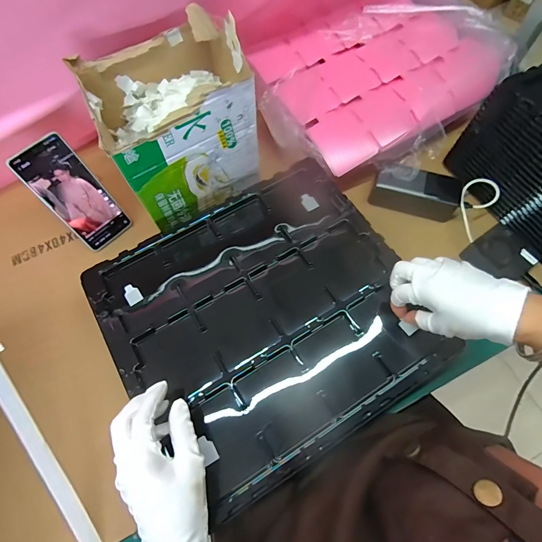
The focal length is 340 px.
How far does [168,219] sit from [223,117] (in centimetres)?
17.5

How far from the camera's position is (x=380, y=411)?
372 mm

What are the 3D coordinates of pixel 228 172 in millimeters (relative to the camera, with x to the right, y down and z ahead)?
(-62, -143, 490)

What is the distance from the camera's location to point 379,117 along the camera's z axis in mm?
520

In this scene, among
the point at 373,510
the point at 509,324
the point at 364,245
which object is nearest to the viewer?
the point at 373,510

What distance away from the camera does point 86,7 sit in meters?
0.48

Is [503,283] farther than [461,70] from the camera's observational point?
No

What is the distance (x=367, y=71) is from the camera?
0.56 m

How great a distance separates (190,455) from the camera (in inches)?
12.30

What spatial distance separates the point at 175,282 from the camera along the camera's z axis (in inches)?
17.54

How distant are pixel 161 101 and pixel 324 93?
0.26m

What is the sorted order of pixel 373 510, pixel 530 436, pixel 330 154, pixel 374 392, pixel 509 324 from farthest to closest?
pixel 530 436
pixel 330 154
pixel 374 392
pixel 509 324
pixel 373 510

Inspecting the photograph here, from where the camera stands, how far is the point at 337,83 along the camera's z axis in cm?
54.8

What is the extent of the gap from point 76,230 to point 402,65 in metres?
0.58

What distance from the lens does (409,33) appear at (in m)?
0.59

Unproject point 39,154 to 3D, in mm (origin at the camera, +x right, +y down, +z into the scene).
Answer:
(-314, -157, 454)

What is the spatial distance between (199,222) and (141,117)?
0.529 feet

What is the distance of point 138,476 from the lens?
0.30 m

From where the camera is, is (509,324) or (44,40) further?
(44,40)

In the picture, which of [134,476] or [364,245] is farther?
[364,245]

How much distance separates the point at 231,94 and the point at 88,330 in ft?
1.28

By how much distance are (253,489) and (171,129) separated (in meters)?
0.40

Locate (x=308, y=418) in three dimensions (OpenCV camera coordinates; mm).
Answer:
(42, 166, 376)
